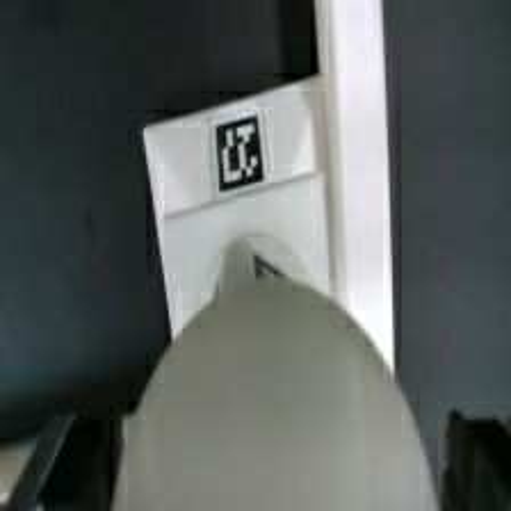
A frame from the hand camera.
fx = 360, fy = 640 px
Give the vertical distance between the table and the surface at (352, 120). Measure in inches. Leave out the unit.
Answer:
1.2
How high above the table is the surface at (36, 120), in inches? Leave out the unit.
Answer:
0.0
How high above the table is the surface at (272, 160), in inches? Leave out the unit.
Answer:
0.8
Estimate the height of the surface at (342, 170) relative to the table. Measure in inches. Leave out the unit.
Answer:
1.2
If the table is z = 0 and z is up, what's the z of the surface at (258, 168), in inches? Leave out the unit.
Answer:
0.8
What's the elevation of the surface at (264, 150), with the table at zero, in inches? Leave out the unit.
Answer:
0.7
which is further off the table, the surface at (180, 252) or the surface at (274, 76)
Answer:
surface at (180, 252)
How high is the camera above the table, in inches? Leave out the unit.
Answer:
7.3
